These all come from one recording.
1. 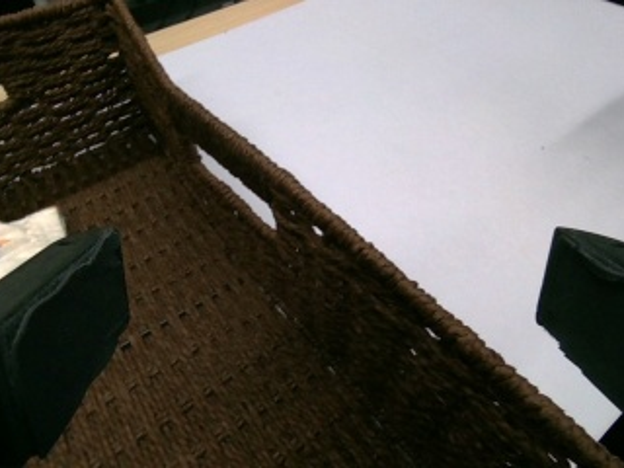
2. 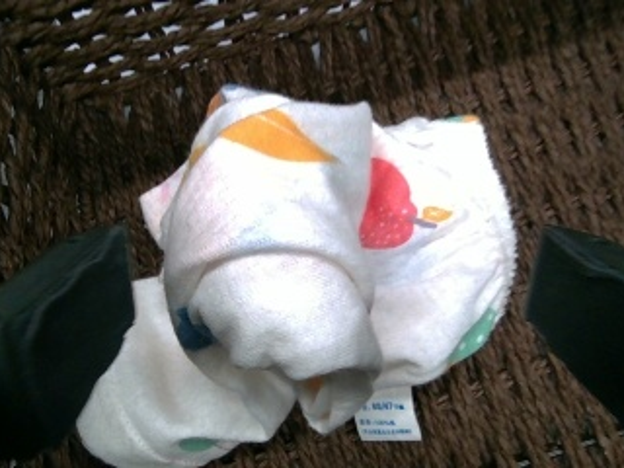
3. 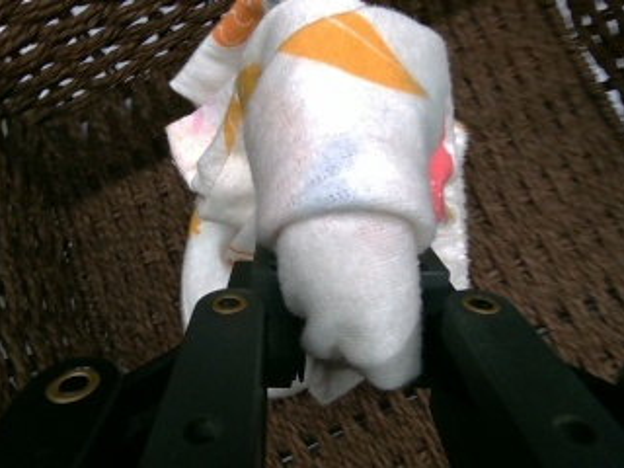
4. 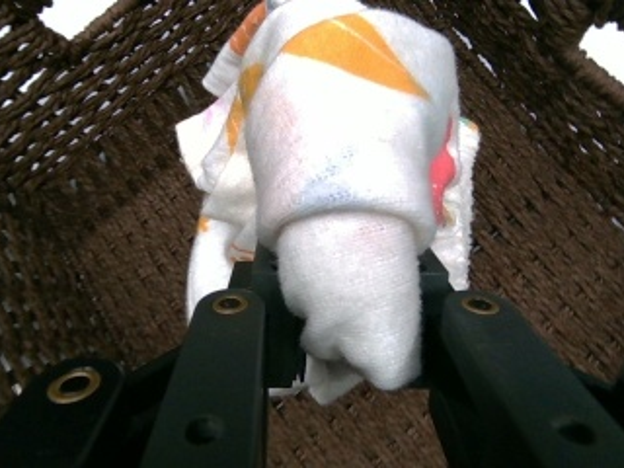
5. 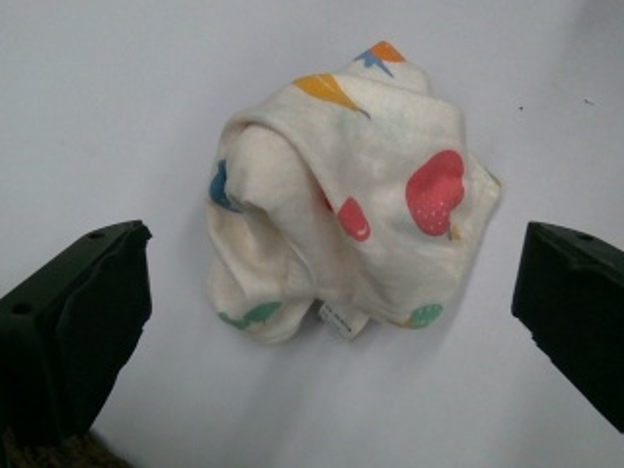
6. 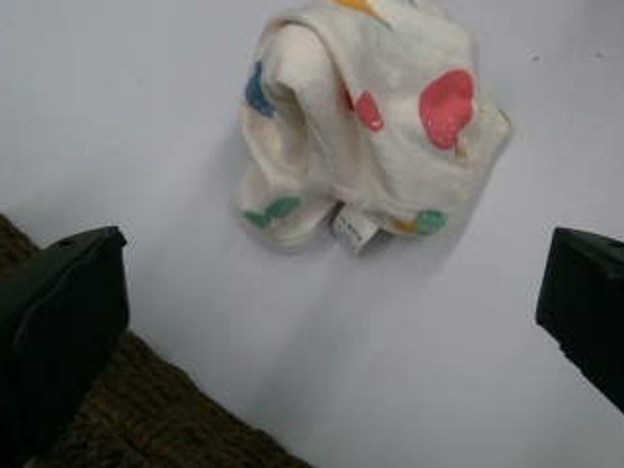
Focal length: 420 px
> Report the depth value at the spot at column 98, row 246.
7.8 cm
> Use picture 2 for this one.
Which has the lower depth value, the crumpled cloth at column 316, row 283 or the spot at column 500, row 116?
the crumpled cloth at column 316, row 283
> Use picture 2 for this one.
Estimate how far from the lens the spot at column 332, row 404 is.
11.0 cm
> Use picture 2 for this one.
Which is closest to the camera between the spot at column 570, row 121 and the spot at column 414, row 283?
the spot at column 414, row 283
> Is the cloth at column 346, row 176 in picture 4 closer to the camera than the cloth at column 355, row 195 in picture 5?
yes
